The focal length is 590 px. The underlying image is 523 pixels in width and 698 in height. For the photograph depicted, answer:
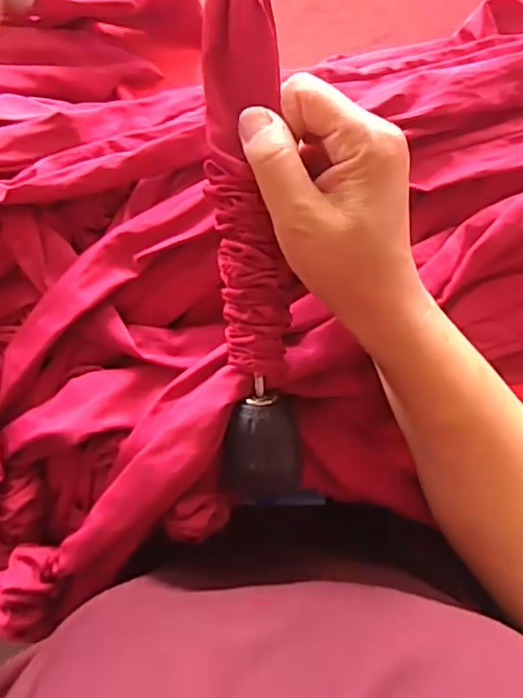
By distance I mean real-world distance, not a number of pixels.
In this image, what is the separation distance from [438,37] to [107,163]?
0.257m

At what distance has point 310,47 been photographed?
400 millimetres

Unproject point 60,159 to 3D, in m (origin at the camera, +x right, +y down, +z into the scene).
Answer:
(-0.118, -0.112, 0.336)

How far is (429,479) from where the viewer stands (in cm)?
33.5

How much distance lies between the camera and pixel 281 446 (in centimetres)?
31.4

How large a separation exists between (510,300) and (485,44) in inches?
6.63

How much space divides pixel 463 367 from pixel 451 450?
1.77 inches

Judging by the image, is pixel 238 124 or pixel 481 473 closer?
pixel 238 124

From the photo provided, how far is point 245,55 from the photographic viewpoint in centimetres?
25.3

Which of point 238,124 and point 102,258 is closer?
point 238,124

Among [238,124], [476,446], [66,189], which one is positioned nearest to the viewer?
[238,124]

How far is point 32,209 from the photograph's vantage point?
0.340m

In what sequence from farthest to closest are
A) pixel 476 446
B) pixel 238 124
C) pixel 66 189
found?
pixel 66 189, pixel 476 446, pixel 238 124

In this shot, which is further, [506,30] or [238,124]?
[506,30]

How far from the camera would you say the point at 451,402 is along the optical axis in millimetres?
299

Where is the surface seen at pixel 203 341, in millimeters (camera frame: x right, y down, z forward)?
(-33, -6, 345)

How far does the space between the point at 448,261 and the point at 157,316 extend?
171 millimetres

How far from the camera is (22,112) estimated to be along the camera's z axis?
1.212ft

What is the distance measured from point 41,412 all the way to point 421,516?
0.720 feet

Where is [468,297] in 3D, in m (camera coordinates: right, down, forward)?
(0.121, -0.031, 0.345)

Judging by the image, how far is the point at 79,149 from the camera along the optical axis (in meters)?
0.338

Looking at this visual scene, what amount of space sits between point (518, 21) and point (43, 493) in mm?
421

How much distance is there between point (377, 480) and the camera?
0.355 metres
